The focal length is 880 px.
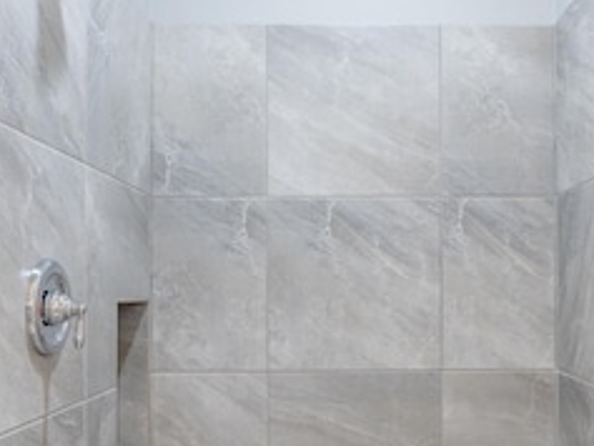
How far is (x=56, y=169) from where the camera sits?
1571 millimetres

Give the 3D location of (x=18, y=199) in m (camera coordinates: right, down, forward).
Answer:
(-0.42, -0.03, 1.39)

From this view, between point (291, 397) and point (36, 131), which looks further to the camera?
point (291, 397)

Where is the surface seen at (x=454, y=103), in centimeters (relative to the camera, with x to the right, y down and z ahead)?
(42, -31, 230)

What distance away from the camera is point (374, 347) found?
2.26m

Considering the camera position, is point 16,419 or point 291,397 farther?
point 291,397

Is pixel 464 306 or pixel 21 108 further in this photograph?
pixel 464 306

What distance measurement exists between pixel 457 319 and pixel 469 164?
1.34 feet

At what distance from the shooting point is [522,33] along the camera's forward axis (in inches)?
91.2

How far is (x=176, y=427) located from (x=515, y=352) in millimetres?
900

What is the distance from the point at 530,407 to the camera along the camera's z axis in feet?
7.29

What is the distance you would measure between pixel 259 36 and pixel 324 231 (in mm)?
541

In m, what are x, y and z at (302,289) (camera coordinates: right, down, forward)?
(0.02, 0.17, 2.27)

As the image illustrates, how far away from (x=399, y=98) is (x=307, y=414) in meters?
0.86

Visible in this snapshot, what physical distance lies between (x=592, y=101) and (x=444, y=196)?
48 centimetres

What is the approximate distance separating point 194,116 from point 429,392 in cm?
95

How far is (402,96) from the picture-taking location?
2308mm

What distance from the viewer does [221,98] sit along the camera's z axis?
2.34 metres

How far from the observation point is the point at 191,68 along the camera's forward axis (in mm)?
2359

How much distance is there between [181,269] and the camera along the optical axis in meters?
2.30

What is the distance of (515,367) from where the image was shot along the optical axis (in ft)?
7.32
